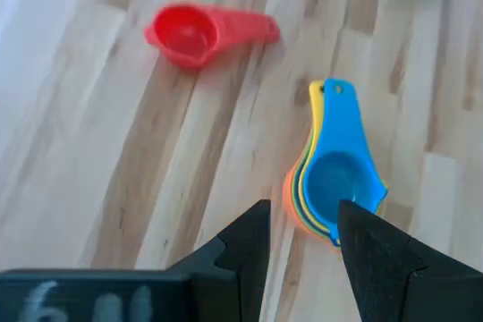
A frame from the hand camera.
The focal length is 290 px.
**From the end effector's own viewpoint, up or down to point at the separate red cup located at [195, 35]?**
up

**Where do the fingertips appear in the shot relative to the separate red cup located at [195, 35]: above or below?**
below

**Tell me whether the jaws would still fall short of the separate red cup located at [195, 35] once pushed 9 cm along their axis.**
yes

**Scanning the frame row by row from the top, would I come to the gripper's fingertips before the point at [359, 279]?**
yes

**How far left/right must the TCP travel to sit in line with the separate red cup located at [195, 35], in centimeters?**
9.8 to the left

